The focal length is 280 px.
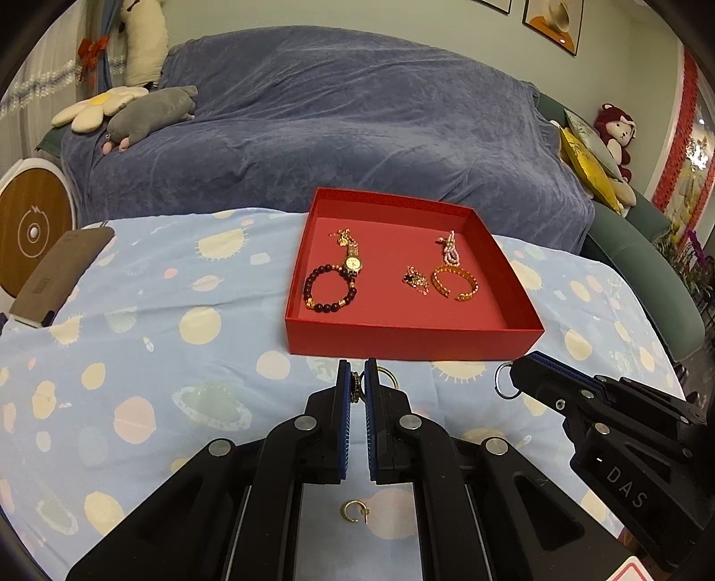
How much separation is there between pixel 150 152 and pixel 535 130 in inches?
67.56

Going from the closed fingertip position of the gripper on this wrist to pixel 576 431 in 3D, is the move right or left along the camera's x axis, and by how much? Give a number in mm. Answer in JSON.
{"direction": "right", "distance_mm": 81}

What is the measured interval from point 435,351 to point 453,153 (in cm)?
83.5

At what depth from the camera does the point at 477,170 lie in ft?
2.579

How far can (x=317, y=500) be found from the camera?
0.153 meters

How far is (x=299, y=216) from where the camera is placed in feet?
1.280

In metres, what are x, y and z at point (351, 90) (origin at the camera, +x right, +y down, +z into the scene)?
(-0.031, -0.856, 0.890)

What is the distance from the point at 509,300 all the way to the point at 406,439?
0.896 feet

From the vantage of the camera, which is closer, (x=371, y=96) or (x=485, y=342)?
(x=485, y=342)

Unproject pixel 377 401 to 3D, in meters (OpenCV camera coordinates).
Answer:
(0.006, 0.034, 0.089)

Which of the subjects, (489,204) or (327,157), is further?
(489,204)

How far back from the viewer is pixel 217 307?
0.254 meters

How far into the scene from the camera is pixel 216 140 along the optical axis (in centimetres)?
67.0

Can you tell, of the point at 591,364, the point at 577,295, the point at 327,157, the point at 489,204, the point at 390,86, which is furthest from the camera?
the point at 390,86

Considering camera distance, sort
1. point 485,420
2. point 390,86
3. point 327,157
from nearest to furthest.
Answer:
point 485,420 → point 327,157 → point 390,86

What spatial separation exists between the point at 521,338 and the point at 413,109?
3.608 feet

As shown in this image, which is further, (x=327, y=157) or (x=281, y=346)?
(x=327, y=157)

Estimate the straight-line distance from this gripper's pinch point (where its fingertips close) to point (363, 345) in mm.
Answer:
95

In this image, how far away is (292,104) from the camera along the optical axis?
0.884 metres

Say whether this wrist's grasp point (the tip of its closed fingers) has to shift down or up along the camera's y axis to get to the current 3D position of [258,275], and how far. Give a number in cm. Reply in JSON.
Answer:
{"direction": "up", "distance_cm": 6.3}

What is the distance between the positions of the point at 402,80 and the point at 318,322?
121.0cm

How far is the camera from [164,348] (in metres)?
0.210

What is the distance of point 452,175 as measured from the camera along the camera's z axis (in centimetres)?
77.0

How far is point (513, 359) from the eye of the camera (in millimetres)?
256

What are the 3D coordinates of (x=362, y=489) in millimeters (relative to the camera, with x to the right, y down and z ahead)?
(2, 134, 163)

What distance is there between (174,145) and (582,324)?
1121 mm

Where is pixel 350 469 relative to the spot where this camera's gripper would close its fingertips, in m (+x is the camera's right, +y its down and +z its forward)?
(-0.006, 0.087, 0.043)
